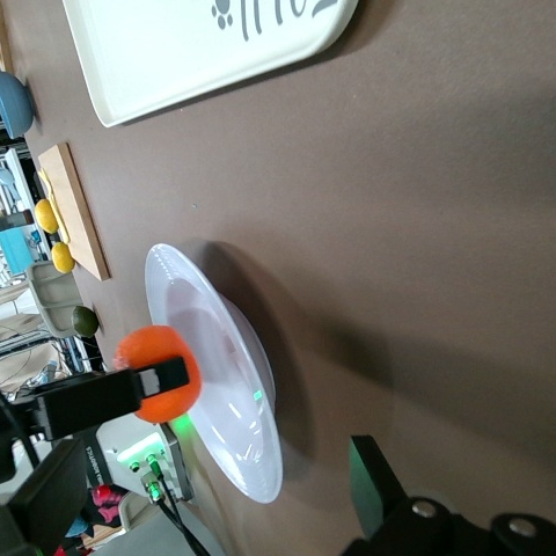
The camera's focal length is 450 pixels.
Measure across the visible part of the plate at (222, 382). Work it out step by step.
True size ≈ 19.3 cm
Opposite edges: (173, 246), (273, 501)
Size in the image = √((273 − 173)² + (501 − 246)²) = 274 px
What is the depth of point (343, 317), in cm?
23.5
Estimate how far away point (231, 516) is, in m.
0.606
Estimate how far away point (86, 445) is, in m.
0.760
